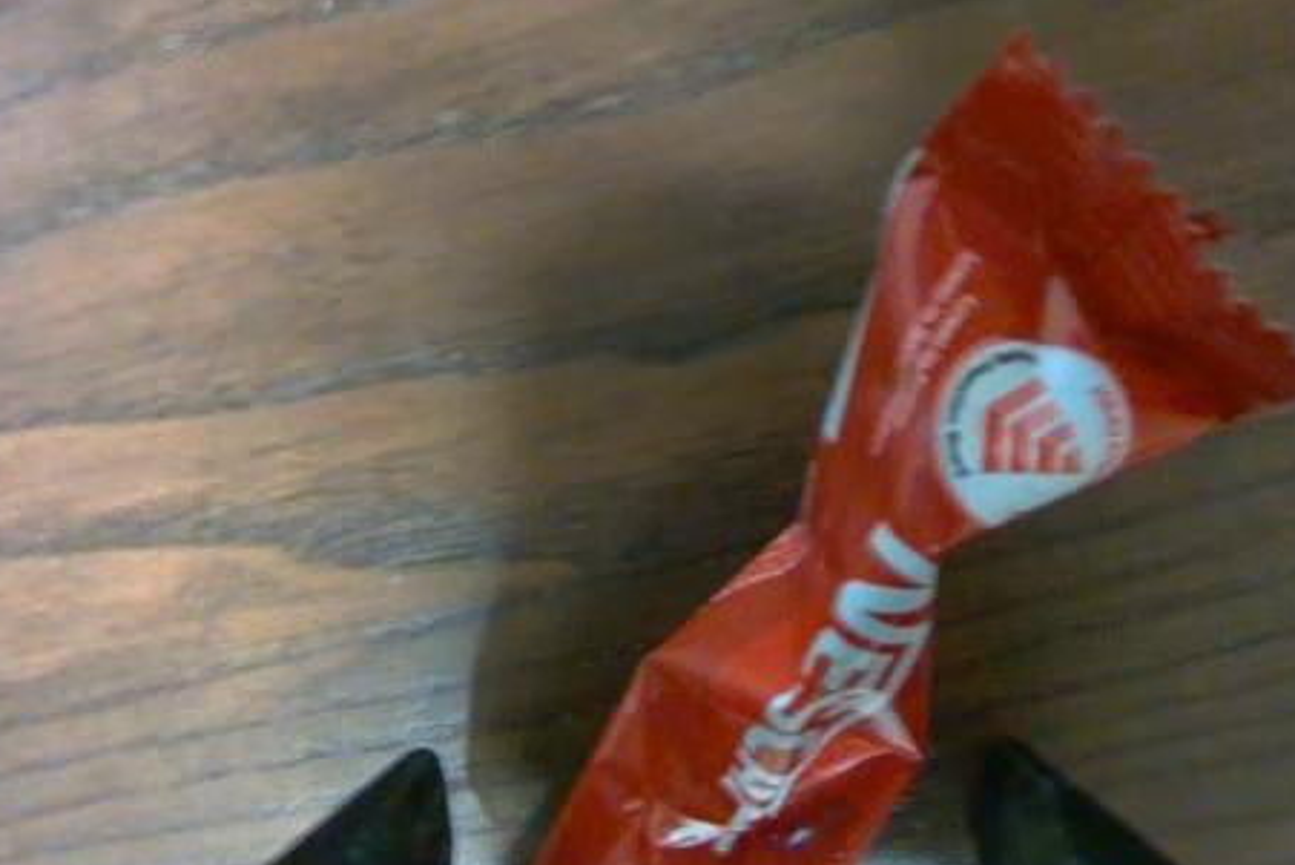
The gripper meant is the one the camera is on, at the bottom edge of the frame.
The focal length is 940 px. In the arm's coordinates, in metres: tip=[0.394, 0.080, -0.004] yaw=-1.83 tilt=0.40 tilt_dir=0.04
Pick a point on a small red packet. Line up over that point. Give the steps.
Small red packet: at (1058, 349)
Going straight down, the gripper lands at: (698, 832)
Offset right in the image: about 0.028 m
Offset up in the image: about 0.047 m
Image right, in the arm's axes = (cos(yaw), sin(yaw)) = (cos(-1.83), sin(-1.83)) = (-0.256, -0.967)
Image up, in the arm's axes = (-sin(yaw), cos(yaw)) = (0.967, -0.256)
Move = offset right * image right + offset up * image up = 0.028 * (-0.256, -0.967) + 0.047 * (0.967, -0.256) = (0.038, -0.039) m
New position = tip + move = (0.394, 0.080) + (0.038, -0.039) = (0.432, 0.041) m
Distance to move = sqrt(0.038^2 + (-0.039)^2) = 0.054 m
Already lined up (within 0.02 m)? 0.054 >= 0.02, so no
